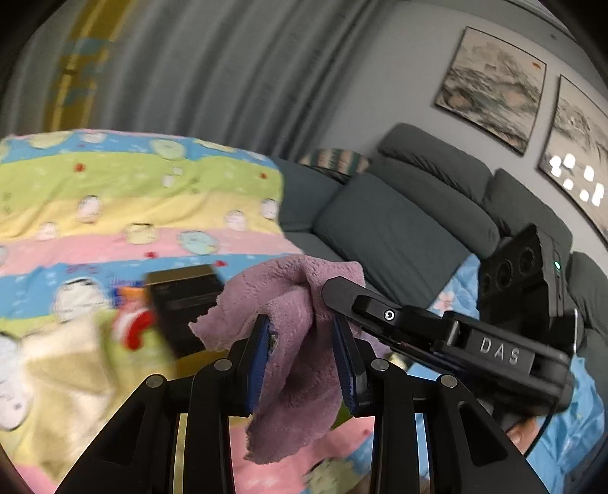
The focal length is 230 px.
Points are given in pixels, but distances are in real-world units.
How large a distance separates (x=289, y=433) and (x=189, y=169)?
0.64 metres

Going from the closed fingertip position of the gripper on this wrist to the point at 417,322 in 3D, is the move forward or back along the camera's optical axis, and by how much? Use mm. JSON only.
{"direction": "back", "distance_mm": 38}

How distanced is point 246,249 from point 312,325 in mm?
510

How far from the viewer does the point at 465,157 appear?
0.82 metres

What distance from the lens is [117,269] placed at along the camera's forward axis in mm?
344

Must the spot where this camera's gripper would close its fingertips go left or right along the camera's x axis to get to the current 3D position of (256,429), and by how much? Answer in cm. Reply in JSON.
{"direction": "left", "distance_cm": 2.8}

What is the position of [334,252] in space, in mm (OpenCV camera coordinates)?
(130, -27, 902)

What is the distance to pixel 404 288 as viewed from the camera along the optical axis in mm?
732

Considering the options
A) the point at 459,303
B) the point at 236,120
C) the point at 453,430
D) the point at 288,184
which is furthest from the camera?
the point at 236,120

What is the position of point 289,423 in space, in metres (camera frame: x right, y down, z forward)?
(-0.007, 0.103, 0.122)

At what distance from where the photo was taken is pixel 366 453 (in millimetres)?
255

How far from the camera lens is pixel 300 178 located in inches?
34.53

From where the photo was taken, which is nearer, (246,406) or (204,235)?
(246,406)

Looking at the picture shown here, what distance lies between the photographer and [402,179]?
35.98 inches

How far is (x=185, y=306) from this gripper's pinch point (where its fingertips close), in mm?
199

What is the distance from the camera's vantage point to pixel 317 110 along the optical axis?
3.922 feet

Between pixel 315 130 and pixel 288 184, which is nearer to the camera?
pixel 288 184

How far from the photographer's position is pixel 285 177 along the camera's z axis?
0.81 meters

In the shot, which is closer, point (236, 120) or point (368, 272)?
point (368, 272)

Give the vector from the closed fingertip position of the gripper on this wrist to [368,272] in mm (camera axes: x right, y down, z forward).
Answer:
(237, 8, 671)

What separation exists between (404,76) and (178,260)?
60.19 inches

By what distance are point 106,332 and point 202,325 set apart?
0.816 ft

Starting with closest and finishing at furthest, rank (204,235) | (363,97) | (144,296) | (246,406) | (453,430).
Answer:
(453,430)
(246,406)
(144,296)
(204,235)
(363,97)

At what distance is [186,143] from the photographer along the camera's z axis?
0.58m

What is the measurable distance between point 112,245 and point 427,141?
1.23 m

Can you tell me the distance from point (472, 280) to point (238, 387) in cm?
83.1

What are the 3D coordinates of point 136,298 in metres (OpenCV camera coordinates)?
(-0.243, 0.056, 0.281)
